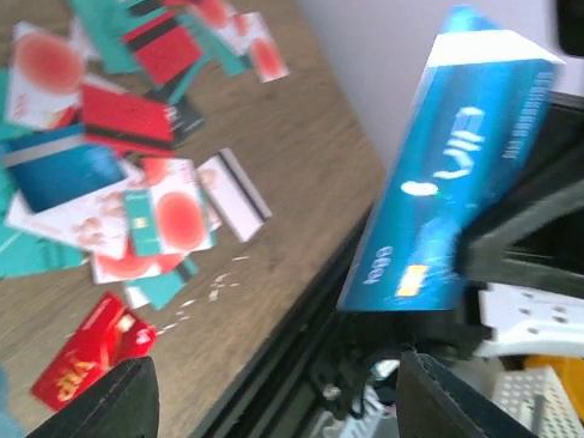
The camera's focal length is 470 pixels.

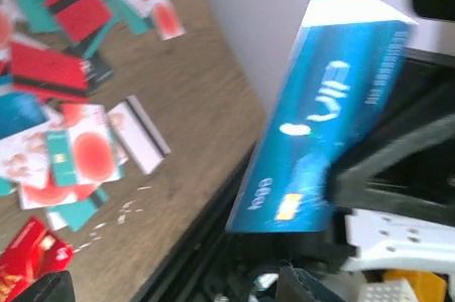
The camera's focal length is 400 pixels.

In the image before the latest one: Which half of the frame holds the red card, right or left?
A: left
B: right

A

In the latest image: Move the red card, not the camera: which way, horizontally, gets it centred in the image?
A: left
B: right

B

